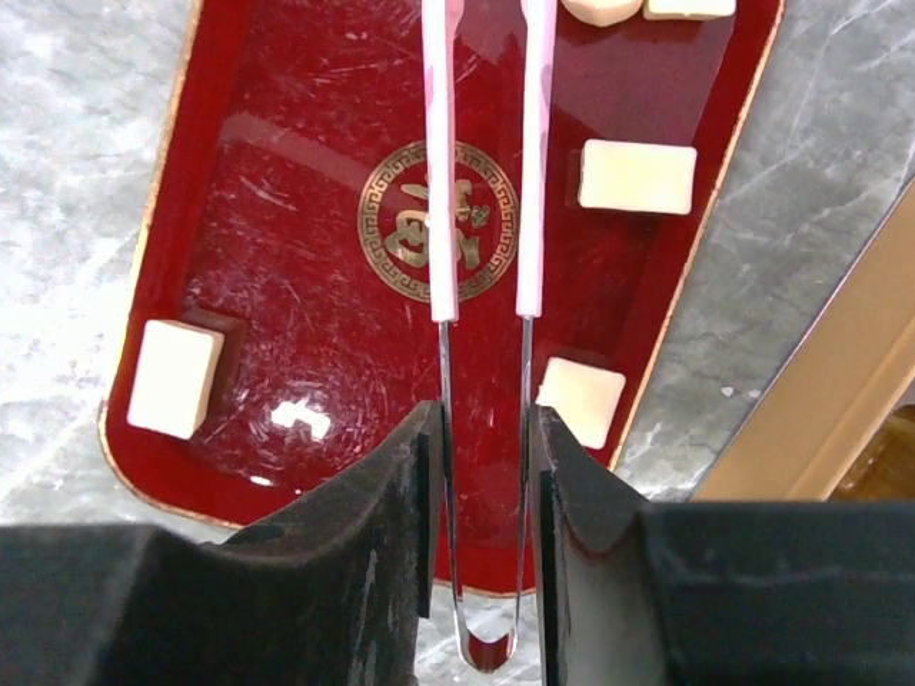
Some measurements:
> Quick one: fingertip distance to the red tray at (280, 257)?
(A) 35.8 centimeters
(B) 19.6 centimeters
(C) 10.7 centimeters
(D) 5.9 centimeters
C
